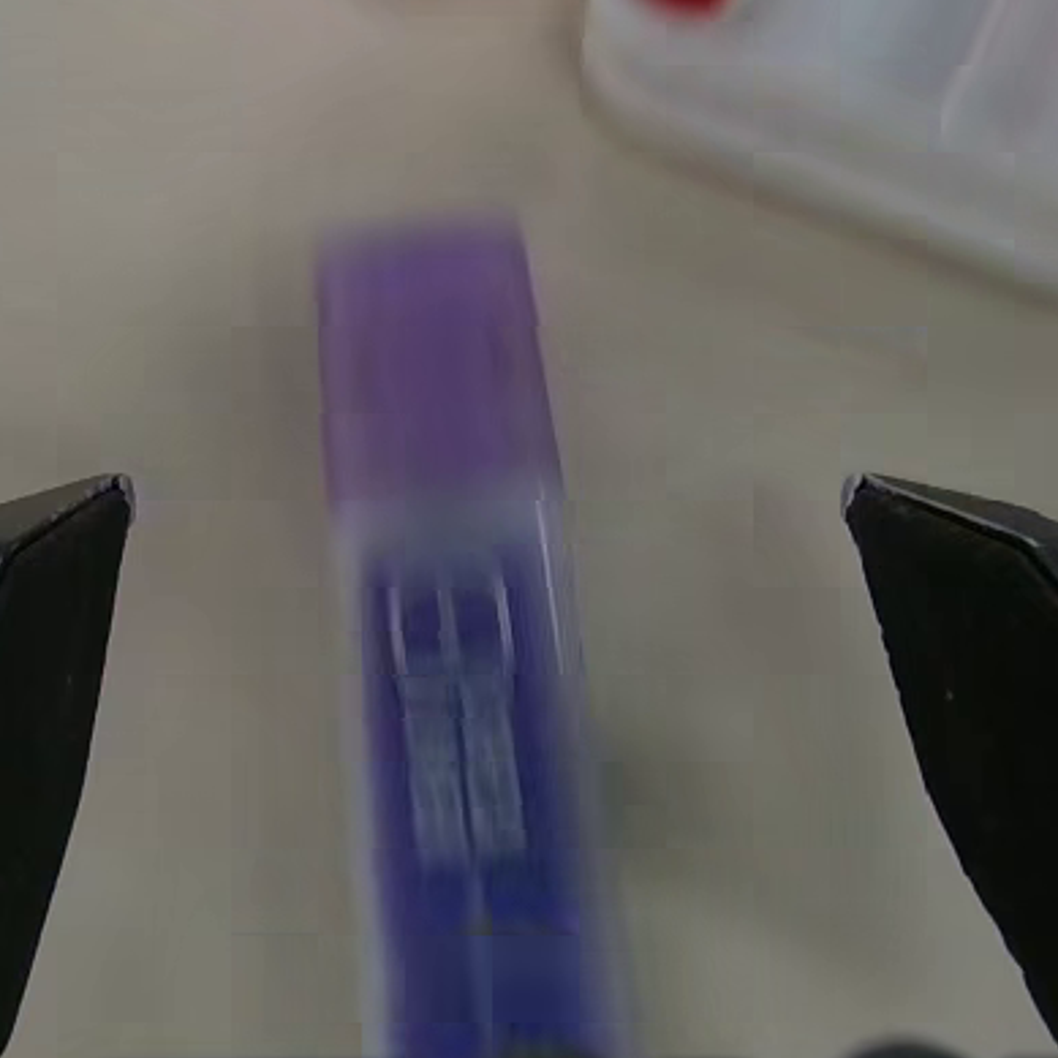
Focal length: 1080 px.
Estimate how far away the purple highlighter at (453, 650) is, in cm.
11.2
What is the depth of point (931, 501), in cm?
8.9
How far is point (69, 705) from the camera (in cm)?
8.5
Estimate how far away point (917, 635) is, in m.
0.09
